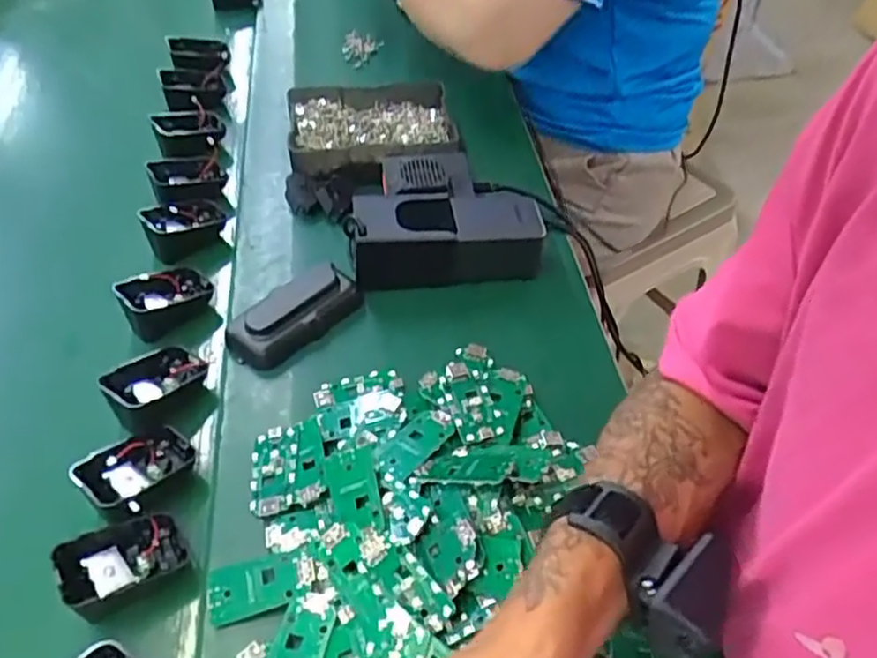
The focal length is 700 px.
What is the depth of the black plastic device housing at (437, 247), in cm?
58.4
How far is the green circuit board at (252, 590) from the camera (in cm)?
40.9
